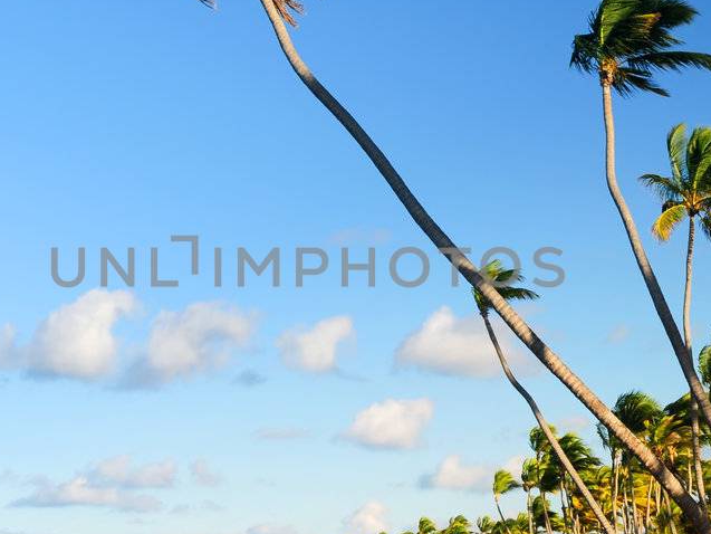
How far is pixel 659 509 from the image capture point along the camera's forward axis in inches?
2493

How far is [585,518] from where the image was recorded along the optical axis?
75.6 meters

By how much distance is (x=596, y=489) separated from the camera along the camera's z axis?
227 ft

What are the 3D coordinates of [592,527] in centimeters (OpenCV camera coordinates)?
(1604, 1775, 7891)

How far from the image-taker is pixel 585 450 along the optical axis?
62.6 m

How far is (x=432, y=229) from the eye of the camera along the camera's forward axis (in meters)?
17.5

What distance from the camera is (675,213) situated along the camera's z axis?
27023mm

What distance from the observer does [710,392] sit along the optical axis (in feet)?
102

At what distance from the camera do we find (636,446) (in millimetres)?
17207

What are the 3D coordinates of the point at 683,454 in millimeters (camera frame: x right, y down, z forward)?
(16623, 9497, 59094)

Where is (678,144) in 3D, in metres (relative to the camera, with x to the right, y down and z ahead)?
(7.46, -2.84, 26.92)

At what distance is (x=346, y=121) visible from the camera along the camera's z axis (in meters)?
18.1
